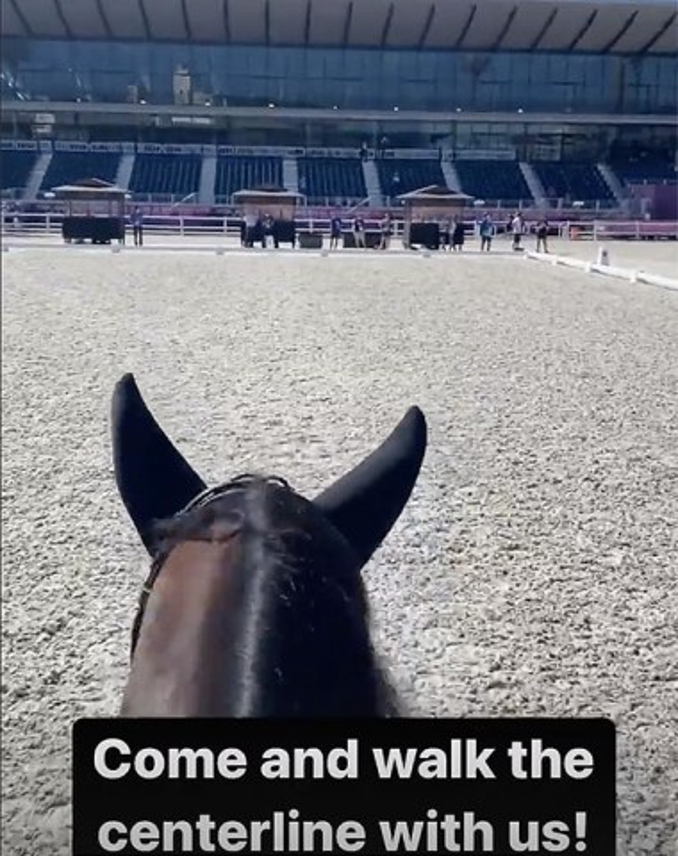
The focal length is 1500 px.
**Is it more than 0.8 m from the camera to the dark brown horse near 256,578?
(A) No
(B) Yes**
(B) Yes

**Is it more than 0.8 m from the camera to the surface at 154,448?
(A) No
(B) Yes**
(B) Yes

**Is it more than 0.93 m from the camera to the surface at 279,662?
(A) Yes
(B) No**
(A) Yes

